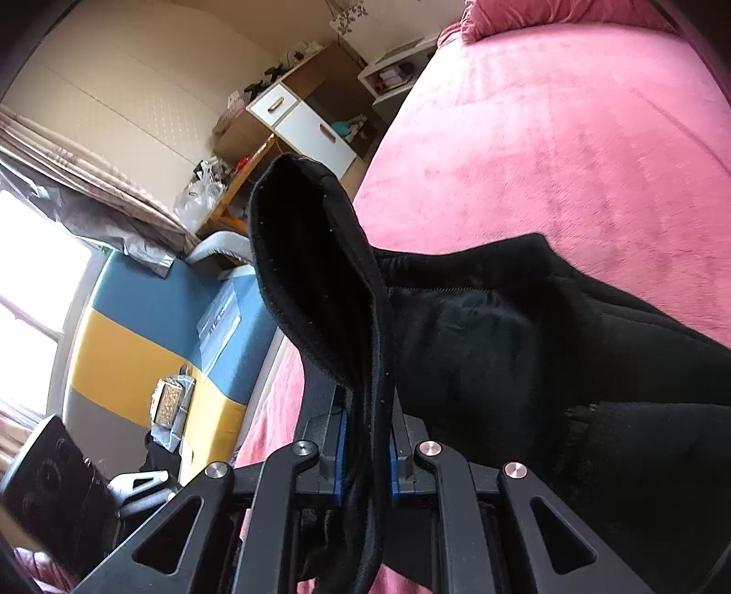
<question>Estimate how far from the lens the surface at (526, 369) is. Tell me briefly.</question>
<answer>0.135 metres, roughly.</answer>
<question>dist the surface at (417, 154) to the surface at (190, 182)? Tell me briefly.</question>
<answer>Roughly 1.464 metres.</answer>
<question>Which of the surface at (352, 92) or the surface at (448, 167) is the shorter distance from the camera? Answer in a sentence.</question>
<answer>The surface at (448, 167) is nearer.</answer>
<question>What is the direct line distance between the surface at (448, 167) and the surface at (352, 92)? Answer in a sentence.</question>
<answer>I'd say 1.962 metres.</answer>
